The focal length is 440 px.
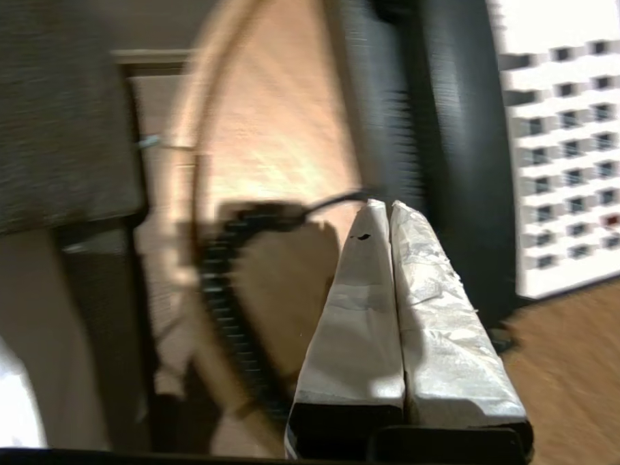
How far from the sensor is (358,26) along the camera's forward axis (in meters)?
0.199

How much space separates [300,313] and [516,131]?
151mm

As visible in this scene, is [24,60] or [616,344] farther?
[24,60]

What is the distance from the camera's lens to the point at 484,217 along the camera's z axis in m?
0.213

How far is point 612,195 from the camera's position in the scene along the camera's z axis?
0.760 feet

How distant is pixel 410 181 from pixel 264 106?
0.316ft

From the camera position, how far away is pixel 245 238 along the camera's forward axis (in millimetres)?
244

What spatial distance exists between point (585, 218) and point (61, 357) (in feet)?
1.472

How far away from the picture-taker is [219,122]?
0.817ft

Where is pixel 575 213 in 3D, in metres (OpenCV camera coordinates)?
(0.146, -0.010, 0.231)

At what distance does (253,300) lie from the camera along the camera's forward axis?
249mm

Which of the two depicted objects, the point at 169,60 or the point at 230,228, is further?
the point at 169,60

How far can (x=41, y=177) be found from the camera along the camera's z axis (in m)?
0.388

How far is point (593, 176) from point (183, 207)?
0.222 m

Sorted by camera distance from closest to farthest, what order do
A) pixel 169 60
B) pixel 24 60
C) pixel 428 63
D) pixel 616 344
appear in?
pixel 428 63, pixel 616 344, pixel 24 60, pixel 169 60

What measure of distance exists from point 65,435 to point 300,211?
0.316 metres

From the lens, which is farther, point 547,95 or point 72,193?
point 72,193

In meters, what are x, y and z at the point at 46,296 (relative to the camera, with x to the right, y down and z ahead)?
(-0.240, 0.059, 0.423)

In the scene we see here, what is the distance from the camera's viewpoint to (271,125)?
0.827ft

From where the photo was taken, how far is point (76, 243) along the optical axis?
522 millimetres

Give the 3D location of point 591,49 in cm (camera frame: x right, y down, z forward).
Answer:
(14.5, -9.4, 21.6)

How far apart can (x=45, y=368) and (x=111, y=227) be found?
0.243 meters

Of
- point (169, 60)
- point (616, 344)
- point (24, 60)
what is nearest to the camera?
point (616, 344)
